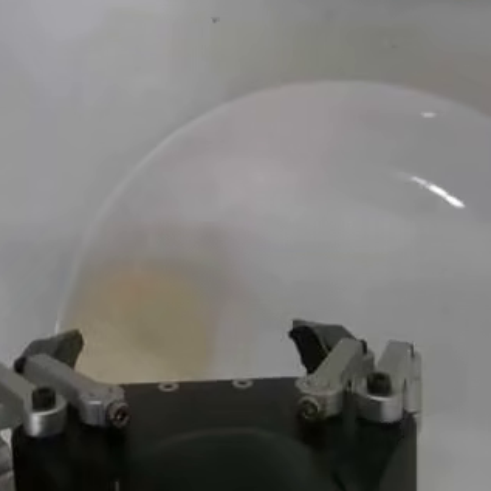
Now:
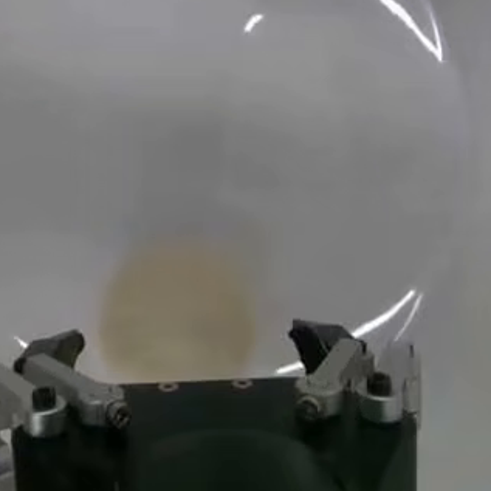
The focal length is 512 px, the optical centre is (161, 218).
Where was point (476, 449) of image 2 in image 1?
out of view
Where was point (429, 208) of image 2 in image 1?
out of view
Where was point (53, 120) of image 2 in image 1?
[214, 343]
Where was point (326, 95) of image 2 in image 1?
[484, 306]
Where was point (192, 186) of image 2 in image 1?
hidden
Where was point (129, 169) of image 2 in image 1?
hidden
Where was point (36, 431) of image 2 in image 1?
on the gripper
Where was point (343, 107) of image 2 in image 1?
out of view
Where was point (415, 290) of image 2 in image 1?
out of view
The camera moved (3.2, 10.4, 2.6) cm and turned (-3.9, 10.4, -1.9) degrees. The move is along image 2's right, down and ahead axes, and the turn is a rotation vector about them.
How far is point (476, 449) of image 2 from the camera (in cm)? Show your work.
Match in image 1: out of view, so can't triangulate
Depth by eye ≈ 29.7 cm
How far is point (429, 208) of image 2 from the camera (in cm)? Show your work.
Match in image 1: out of view, so can't triangulate
Depth by eye ≈ 29.5 cm
